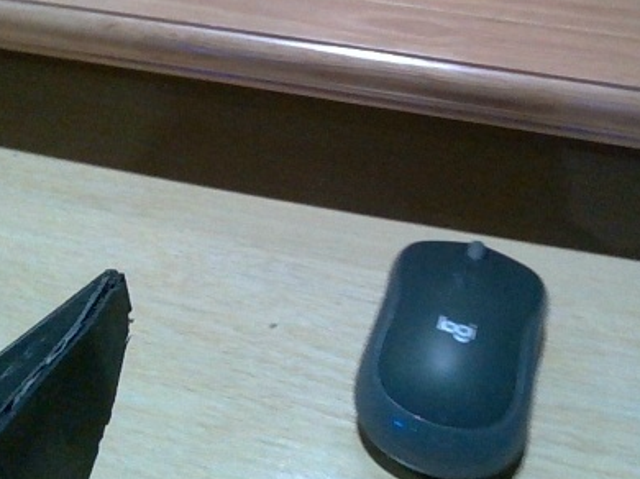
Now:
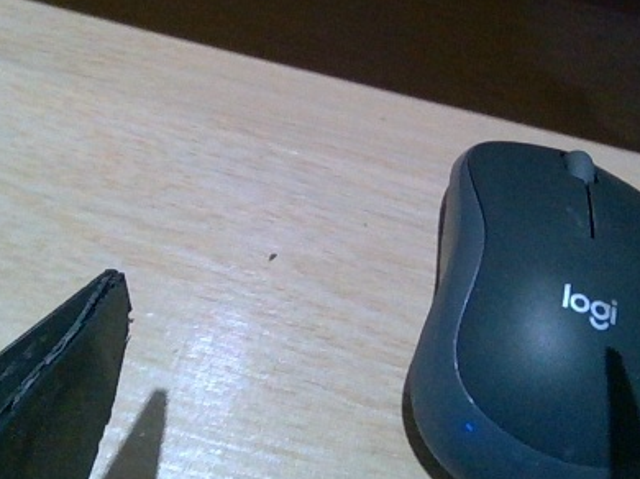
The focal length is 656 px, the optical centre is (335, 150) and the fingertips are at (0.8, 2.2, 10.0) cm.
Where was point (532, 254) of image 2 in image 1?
[426, 302]
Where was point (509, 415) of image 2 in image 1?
[406, 399]
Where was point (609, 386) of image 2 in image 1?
[469, 376]
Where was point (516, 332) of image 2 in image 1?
[411, 348]
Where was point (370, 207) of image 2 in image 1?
[342, 292]
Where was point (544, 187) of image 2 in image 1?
[442, 264]
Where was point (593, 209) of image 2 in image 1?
[471, 273]
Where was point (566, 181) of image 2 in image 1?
[459, 259]
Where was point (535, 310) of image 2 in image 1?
[423, 334]
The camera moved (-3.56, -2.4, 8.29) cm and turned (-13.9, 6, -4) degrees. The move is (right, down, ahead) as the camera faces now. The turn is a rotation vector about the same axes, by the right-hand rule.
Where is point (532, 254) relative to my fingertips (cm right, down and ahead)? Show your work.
Same point in image 1: (426, 302)
Lens distortion: small
Without the rotation = (426, 302) rotated by (13.9, -6, 4) degrees = (350, 143)
Shift in x = 350 - 532 = -182 px
Pixels from centre = 350 - 335 = 15 px
Depth = (focal length * move right - pixels from centre * move ahead) / shift = (656 * (-3.56) - 15 * 8.29) / (-182) = (-2335.36 - 124.35) / (-182) = -2459.71 / (-182) = 13.5 cm
Right of the camera = (x - centre x) * depth / focal length = (532 - 335) * 13.5 / 656 = 4.1 cm
Down from the camera = (y - centre y) * depth / focal length = (254 - 150) * 13.5 / 656 = 2.1 cm
Offset = (right, down, depth) - fingertips = (4.1, 2.1, 13.5) - (0.8, 2.2, 10.0) = (3.3, -0.1, 3.5) cm
If I closed now, would that point be between the fingertips? no
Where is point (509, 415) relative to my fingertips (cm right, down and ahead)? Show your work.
Same point in image 1: (406, 399)
Lens distortion: small
Without the rotation = (406, 399) rotated by (13.9, -6, 4) degrees = (324, 230)
Shift in x = 324 - 509 = -185 px
Pixels from centre = 324 - 335 = -11 px
Depth = (focal length * move right - pixels from centre * move ahead) / shift = (656 * (-3.56) - (-11) * 8.29) / (-185) = (-2335.36 - (-91.19)) / (-185) = -2244.17 / (-185) = 12.1 cm
Right of the camera = (x - centre x) * depth / focal length = (509 - 335) * 12.1 / 656 = 3.2 cm
Down from the camera = (y - centre y) * depth / focal length = (415 - 150) * 12.1 / 656 = 4.9 cm
Offset = (right, down, depth) - fingertips = (3.2, 4.9, 12.1) - (0.8, 2.2, 10.0) = (2.4, 2.7, 2.1) cm
If I closed now, would that point be between the fingertips? no
